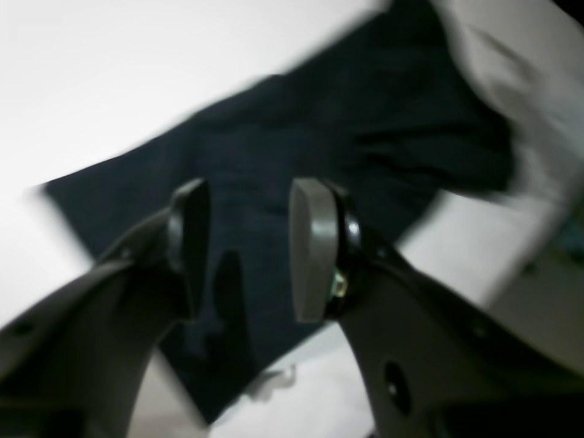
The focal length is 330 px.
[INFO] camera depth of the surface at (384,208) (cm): 33.5
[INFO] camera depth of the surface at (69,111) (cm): 23.4
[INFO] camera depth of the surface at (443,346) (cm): 5.9
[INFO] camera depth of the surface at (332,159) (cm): 30.8
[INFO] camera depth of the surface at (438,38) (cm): 39.7
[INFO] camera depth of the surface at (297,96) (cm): 30.1
